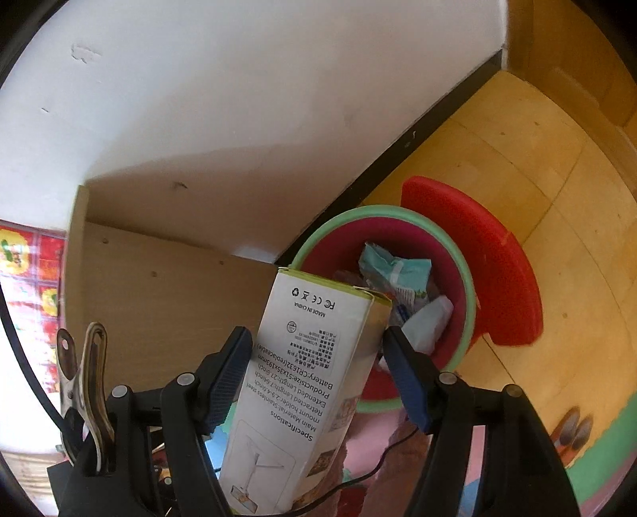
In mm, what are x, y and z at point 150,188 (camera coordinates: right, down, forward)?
(-306, -142, 352)

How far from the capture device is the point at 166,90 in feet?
0.782

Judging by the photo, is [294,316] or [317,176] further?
[317,176]

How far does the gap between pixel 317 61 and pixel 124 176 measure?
15.78 inches

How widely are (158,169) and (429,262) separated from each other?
0.459 meters

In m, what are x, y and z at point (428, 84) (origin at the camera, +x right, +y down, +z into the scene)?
(0.321, -0.538, 0.520)

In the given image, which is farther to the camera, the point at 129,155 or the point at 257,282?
the point at 257,282

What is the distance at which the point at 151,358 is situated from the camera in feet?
0.802

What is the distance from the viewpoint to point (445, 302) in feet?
0.966

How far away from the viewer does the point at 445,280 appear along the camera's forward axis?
0.294 meters

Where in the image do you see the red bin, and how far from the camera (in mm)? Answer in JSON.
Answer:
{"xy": [457, 278], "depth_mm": 262}

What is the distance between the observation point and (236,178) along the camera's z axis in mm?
467

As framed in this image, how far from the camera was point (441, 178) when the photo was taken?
2.273ft

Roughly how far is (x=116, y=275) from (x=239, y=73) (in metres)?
0.371

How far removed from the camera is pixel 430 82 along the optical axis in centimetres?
51.6

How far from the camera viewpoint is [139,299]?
0.951ft

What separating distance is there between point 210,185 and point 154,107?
21.1 centimetres

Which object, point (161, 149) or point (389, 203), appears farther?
point (389, 203)

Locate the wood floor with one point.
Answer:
[557, 198]
